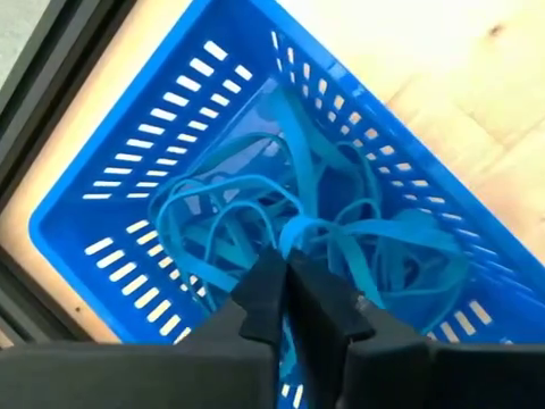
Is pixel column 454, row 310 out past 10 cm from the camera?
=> Yep.
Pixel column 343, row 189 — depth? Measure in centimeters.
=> 14.6
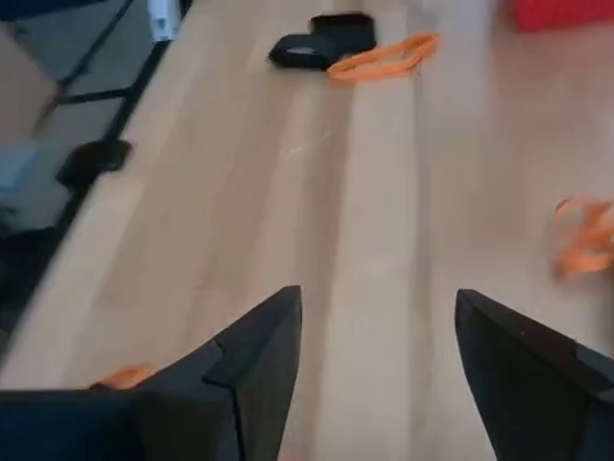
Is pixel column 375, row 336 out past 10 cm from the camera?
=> Yep.
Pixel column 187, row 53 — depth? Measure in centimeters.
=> 38.3
